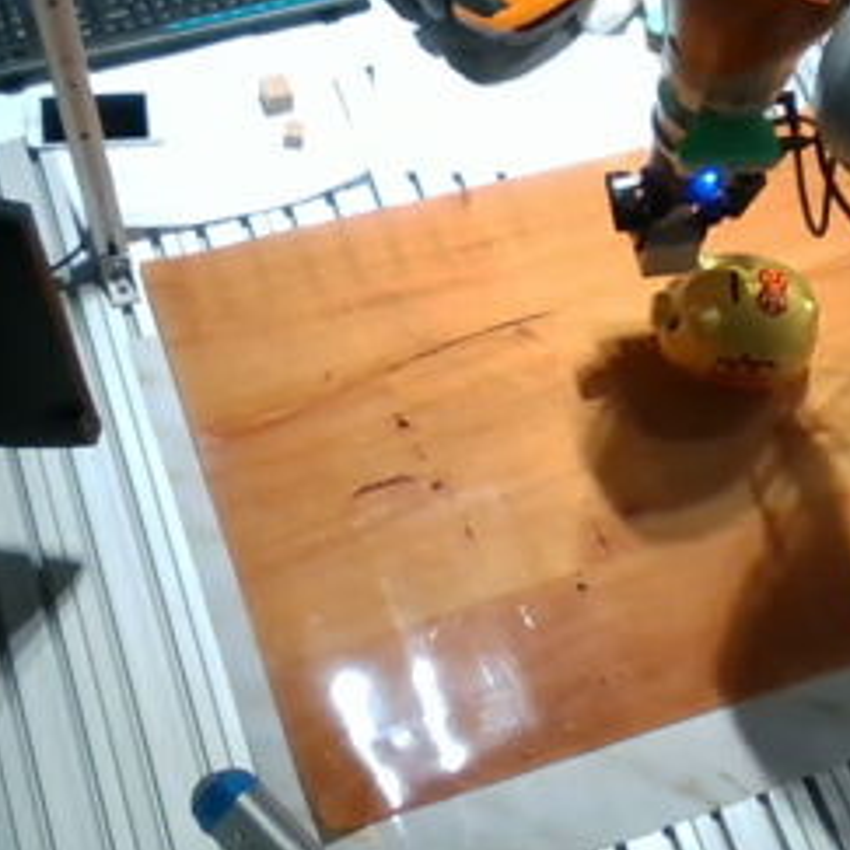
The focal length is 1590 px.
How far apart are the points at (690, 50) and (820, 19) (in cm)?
10.1
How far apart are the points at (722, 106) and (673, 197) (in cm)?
16.2
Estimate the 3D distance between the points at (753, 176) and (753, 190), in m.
0.012
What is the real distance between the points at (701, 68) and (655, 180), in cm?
18.8
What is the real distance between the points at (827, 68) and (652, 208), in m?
0.406
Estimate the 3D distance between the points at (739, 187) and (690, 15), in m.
0.311
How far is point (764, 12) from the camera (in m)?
1.051
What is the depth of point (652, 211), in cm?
135.9
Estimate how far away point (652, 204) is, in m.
1.360
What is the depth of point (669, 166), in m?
1.287
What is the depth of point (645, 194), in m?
1.370
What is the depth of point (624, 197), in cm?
133.5
